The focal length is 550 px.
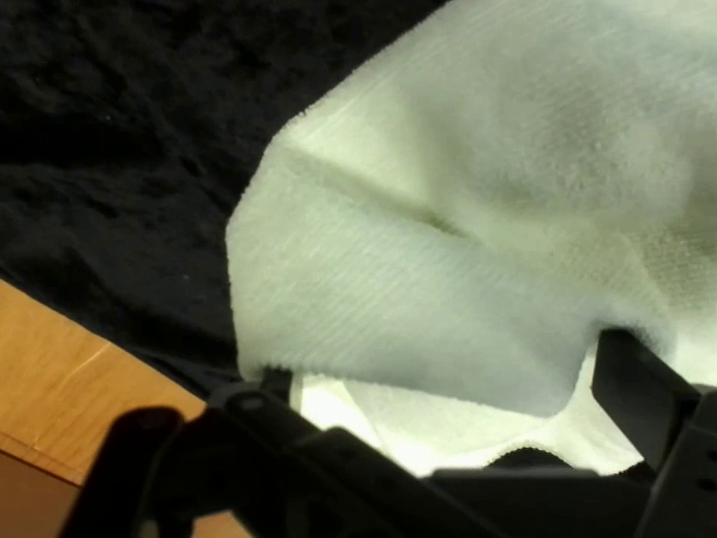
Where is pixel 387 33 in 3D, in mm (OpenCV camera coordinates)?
(8, -68, 158)

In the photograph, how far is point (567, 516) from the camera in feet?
0.283

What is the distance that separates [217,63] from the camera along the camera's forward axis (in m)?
0.169

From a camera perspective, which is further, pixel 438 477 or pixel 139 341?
pixel 139 341

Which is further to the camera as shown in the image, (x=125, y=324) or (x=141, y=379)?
(x=141, y=379)

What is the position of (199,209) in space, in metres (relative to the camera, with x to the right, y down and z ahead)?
(-0.058, -0.022, 0.199)

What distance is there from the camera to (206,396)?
0.259m

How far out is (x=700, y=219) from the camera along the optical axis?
0.142 m

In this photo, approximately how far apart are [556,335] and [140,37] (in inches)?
5.89

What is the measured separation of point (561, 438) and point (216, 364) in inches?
5.87

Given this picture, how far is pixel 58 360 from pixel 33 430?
6.7 cm

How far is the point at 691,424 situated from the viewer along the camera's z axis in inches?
4.08

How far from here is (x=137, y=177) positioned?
0.194m

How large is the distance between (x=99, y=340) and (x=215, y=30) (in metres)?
0.158

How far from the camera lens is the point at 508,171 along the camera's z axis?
5.57 inches

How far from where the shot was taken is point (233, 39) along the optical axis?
164 mm

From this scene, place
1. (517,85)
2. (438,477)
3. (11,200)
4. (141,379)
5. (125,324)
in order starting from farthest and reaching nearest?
(141,379)
(125,324)
(11,200)
(517,85)
(438,477)

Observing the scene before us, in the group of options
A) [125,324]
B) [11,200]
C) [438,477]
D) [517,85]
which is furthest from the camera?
[125,324]

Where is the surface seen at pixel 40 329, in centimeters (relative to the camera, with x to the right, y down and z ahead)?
(-14.9, 2.9, 25.3)

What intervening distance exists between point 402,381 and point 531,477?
5.1cm

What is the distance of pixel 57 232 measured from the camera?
0.212 m

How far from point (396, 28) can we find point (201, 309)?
134 millimetres
